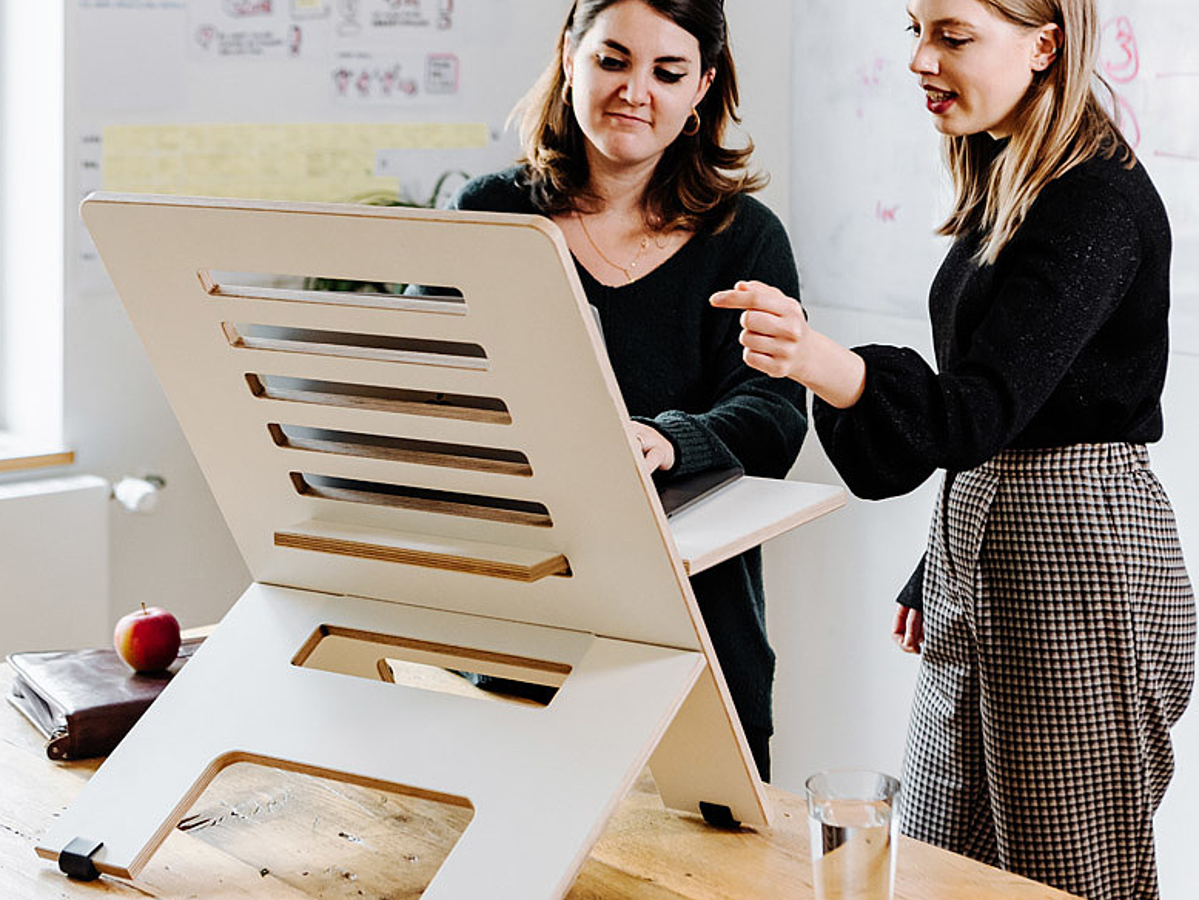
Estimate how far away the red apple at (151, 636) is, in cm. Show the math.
Endpoints: (147, 606), (147, 676)
Real span ≈ 6.4 cm
Span in the image = 676 - 606 = 70 px
Focal length ≈ 1670 px
Distance from the camera = focal length * real span / span in the image = 1670 * 6.4 / 70 = 152.7 cm
